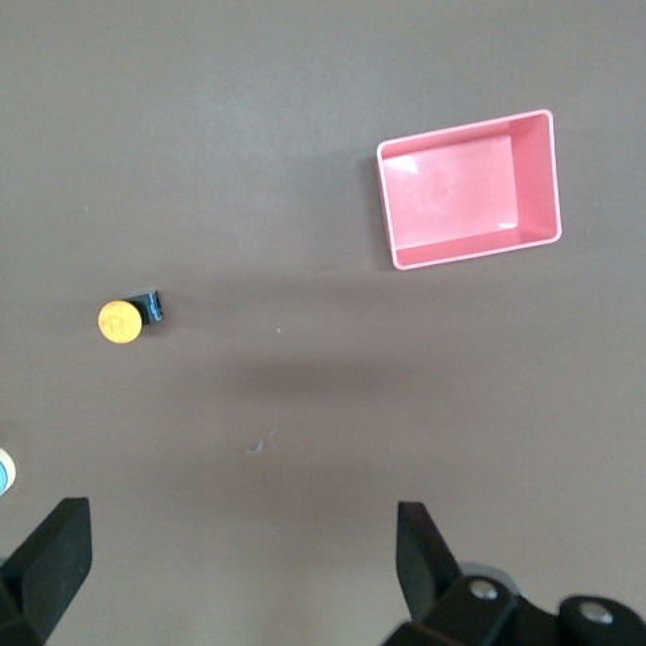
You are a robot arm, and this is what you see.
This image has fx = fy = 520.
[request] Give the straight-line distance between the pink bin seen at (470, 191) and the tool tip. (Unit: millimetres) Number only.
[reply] 432
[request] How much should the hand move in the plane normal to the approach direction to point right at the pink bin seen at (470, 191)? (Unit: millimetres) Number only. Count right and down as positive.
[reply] [195, -148]
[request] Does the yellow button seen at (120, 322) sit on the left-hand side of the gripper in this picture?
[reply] yes
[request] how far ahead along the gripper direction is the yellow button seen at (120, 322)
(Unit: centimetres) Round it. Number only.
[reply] 31
